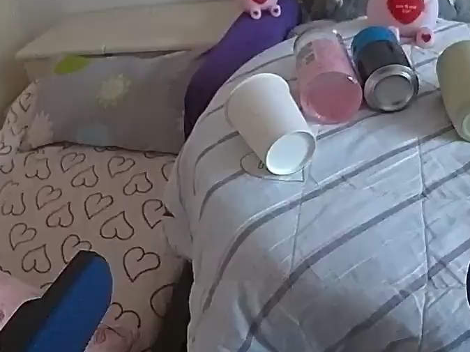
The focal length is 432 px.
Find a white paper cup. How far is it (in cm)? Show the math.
Pixel: (272, 121)
Endpoints: (246, 78), (294, 174)
Size in the image = √((294 - 246)² + (174 - 78)²) = 107 px
True size ≈ 10.4 cm
Distance from the camera = focal length × true size / size in the image = 432 × 10.4 / 107 = 42.0 cm
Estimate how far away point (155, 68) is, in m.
1.23
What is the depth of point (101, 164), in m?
1.14
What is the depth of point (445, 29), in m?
0.66
